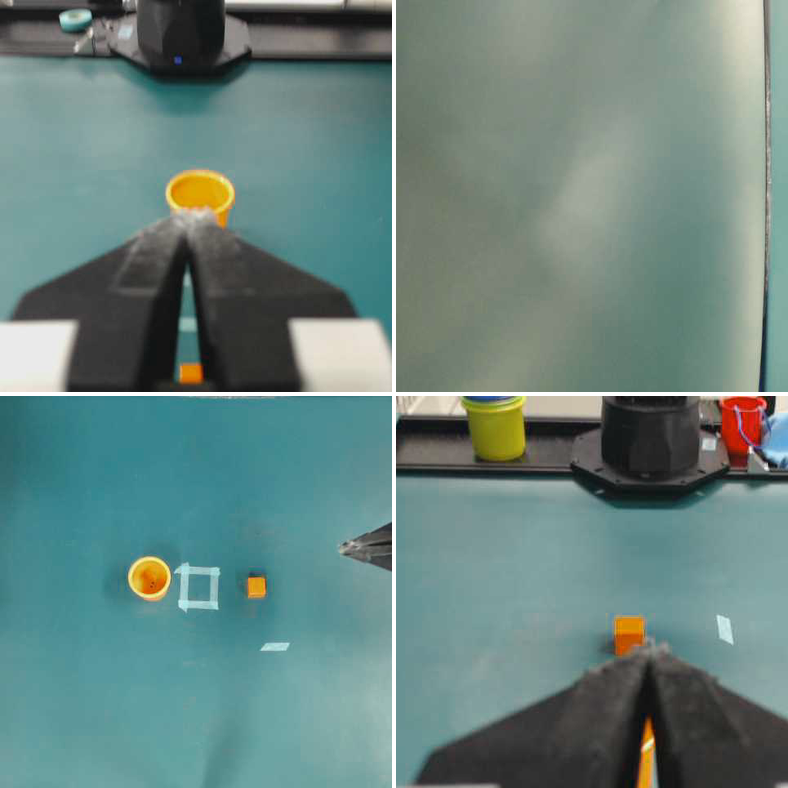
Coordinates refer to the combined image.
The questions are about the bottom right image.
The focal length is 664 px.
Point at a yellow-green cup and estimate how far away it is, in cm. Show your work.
Pixel: (496, 424)
Endpoints: (469, 429), (524, 429)
Apparent size = 524 - 469 = 55 px
Physical size ≈ 7.9 cm
Depth = focal length · physical size / apparent size = 664 · 7.9 / 55 = 95.4 cm
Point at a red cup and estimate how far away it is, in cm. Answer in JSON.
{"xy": [742, 422], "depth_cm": 103.0}
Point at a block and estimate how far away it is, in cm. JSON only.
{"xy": [628, 634], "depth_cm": 57.3}
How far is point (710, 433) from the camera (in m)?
1.104
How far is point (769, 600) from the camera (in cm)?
67.5
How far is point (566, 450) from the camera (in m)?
1.028
